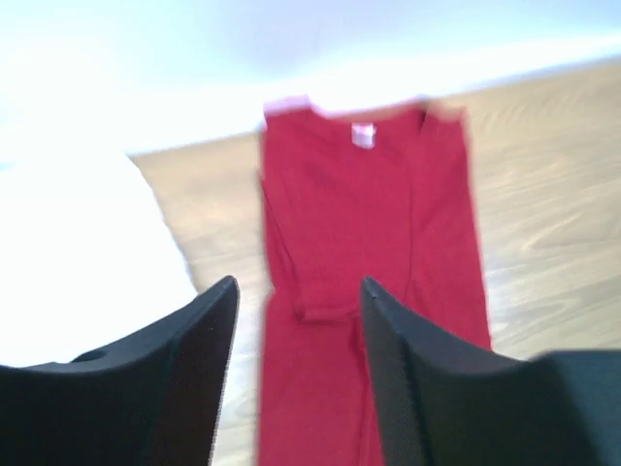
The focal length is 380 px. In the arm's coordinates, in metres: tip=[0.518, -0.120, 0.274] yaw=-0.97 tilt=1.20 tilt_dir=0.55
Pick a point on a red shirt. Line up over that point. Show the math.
Red shirt: at (382, 213)
Going straight down, the gripper lands at: (280, 336)
Offset right in the picture ≈ 0.121 m
Offset up in the picture ≈ 0.144 m
Picture right, in the arm's axes = (cos(yaw), sin(yaw)) = (cos(-0.97), sin(-0.97)) = (0.565, -0.825)
Picture up, in the arm's axes = (-sin(yaw), cos(yaw)) = (0.825, 0.565)
Move = offset right × picture right + offset up × picture up = 0.121 × (0.565, -0.825) + 0.144 × (0.825, 0.565) = (0.187, -0.018) m
Target = tip + move = (0.518, -0.120) + (0.187, -0.018) = (0.705, -0.138) m
Length of the move = √(0.187² + (-0.018)²) = 0.188 m
Lined up before moving (within 0.02 m)? 0.188 ≥ 0.02, so no
